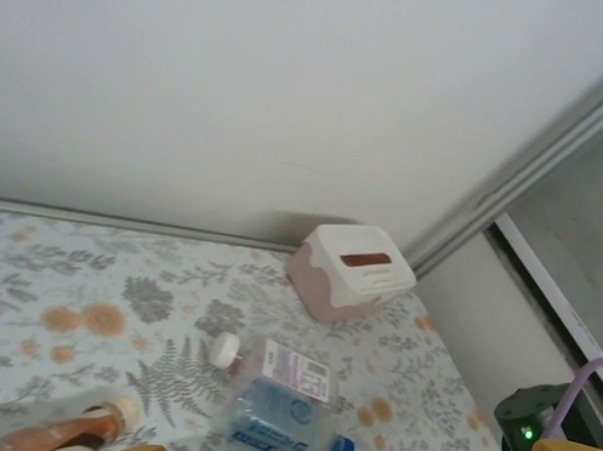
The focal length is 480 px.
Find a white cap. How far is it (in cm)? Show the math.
Position in the image: (225, 352)
Endpoints: (216, 366), (232, 335)
Size in the image = sqrt((232 - 216)^2 + (366 - 335)^2) = 35 px
Real size ≈ 3.8 cm
Depth = focal length * real size / size in the image = 480 * 3.8 / 35 = 52.1 cm
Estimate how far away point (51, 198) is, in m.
0.554
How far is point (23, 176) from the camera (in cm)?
51.5
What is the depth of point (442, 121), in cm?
72.4
